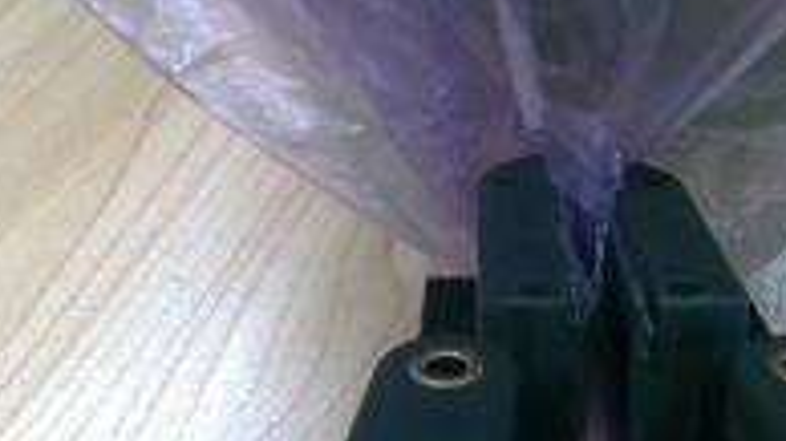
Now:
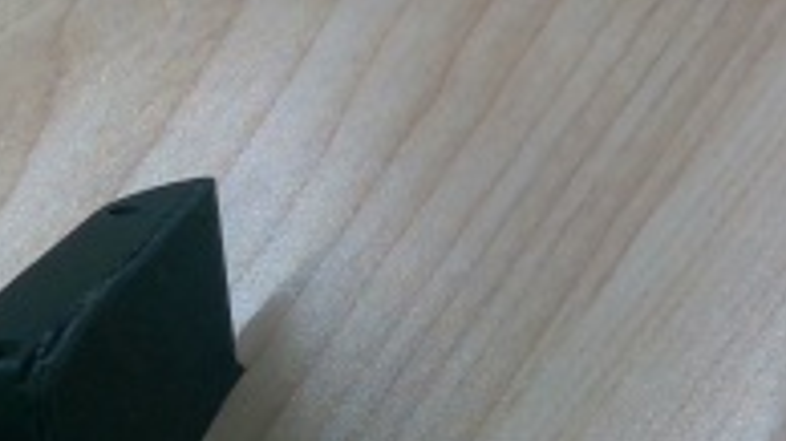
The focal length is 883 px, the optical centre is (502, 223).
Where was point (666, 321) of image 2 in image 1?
out of view
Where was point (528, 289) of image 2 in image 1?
out of view
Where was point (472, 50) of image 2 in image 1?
out of view
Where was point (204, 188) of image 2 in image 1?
on the gripper
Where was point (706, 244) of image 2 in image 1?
out of view
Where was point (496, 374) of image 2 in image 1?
out of view
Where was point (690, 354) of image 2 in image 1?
out of view
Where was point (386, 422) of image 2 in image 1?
out of view
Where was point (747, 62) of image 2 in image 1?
out of view
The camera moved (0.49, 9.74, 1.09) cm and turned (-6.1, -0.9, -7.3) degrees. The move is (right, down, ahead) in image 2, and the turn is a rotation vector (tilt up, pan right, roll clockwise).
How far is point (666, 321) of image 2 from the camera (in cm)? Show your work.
In image 1: out of view, so can't triangulate
Depth by eye ~ 10.4 cm
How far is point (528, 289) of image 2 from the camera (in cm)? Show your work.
In image 1: out of view, so can't triangulate
Depth by eye ~ 10.6 cm
